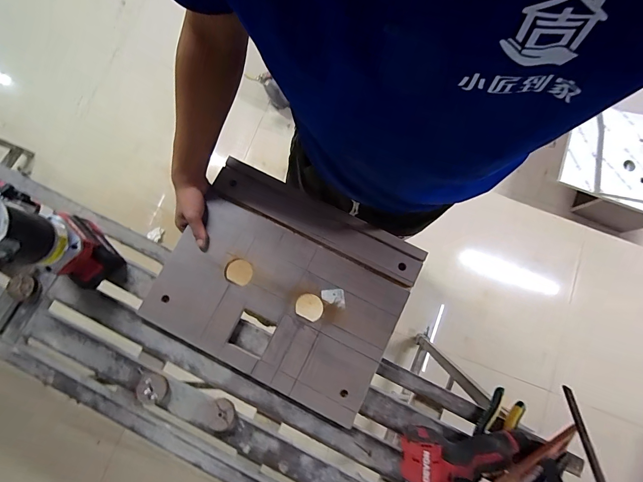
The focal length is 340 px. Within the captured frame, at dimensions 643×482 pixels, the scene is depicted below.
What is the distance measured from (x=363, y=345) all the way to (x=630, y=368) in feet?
5.356

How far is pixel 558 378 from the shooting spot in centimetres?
134.8

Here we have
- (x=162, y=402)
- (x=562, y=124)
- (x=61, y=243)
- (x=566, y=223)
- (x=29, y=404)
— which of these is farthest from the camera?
(x=566, y=223)

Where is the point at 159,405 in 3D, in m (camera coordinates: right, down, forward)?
(-0.269, 0.273, 0.563)

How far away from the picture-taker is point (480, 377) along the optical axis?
1450 mm

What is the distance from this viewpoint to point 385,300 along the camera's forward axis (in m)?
0.606

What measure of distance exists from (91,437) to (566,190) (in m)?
2.198

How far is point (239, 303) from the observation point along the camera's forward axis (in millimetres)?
595

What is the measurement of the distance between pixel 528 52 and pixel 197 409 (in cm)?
64.2

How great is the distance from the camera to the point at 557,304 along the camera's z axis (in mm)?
1451

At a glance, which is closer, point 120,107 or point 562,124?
point 562,124

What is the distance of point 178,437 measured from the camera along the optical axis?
1.871ft

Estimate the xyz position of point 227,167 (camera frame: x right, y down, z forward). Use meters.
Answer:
(-0.178, -0.138, 0.640)

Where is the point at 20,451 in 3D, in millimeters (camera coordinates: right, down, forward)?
(-1088, 759, 1216)

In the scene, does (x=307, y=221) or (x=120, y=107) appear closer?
(x=307, y=221)

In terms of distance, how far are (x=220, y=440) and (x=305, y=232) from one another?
14.87 inches

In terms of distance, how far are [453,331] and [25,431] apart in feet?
5.700

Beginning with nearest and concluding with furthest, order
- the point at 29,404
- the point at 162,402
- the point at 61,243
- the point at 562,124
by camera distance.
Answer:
the point at 562,124, the point at 61,243, the point at 162,402, the point at 29,404

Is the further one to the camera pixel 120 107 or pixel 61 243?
pixel 120 107

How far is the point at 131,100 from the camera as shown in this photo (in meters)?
1.610

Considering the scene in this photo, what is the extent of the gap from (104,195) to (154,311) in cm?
115.9

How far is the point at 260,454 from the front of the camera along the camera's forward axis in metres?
0.566

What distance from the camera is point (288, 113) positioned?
1568 millimetres
